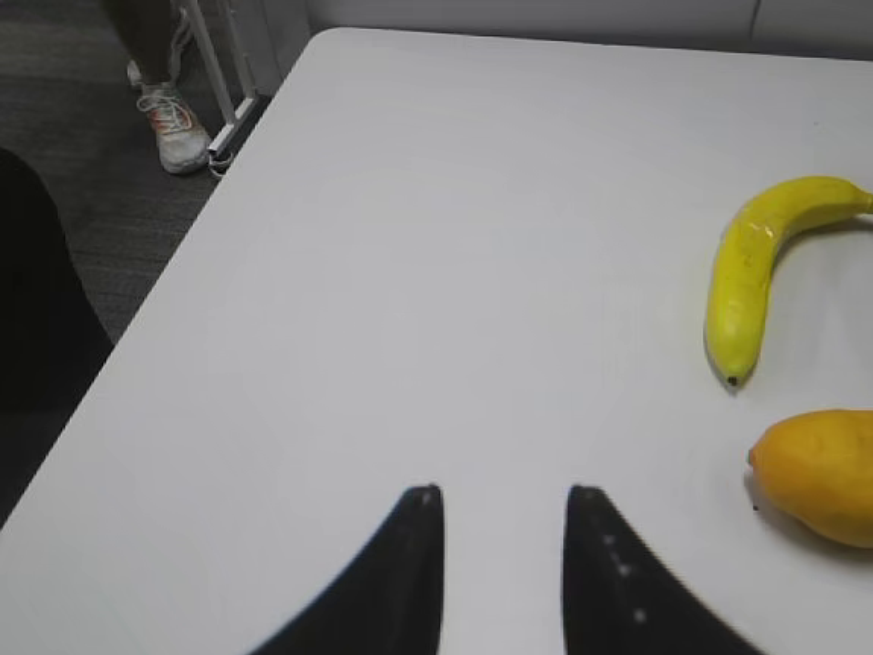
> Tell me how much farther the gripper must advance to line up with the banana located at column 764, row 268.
The banana located at column 764, row 268: 290mm.
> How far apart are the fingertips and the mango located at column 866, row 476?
232mm from the fingertips.
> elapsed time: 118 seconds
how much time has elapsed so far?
118 seconds
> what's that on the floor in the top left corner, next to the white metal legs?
it's a light-colored sneaker on someone's foot.
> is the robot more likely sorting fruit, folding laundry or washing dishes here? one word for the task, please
sorting
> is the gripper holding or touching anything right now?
no, the gripper is open and not holding anything.
